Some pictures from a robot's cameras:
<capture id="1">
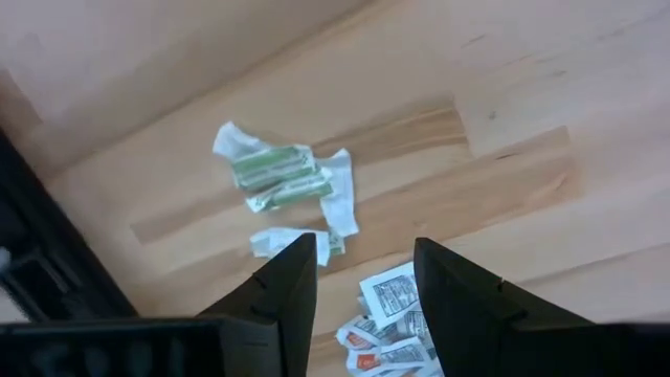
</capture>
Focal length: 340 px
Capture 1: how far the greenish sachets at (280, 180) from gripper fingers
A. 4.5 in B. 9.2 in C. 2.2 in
A. 4.5 in
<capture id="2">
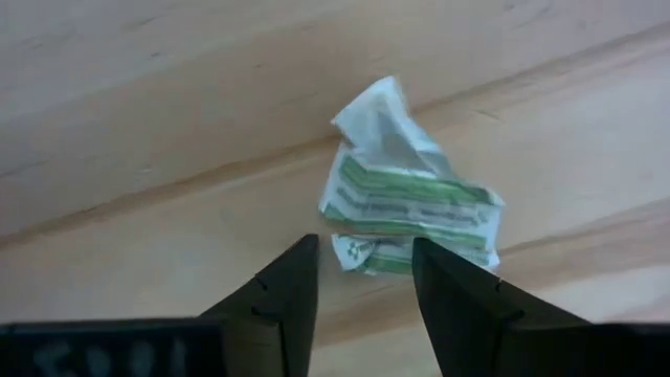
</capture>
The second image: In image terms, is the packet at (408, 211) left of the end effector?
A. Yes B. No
B. No
